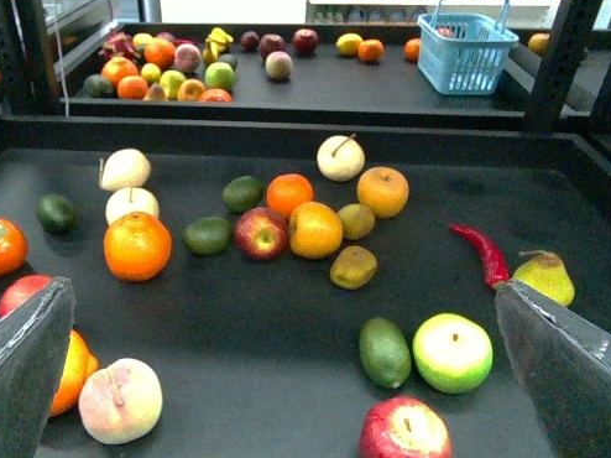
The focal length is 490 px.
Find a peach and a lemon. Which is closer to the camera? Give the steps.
Peach: at (121, 400), depth ≈ 49.3 cm
Lemon: at (349, 43), depth ≈ 205.5 cm
Compare the depths: 49.3 < 205.5
Closer to the camera: peach
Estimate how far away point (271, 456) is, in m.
0.50
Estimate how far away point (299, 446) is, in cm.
50.7
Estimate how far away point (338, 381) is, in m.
0.57
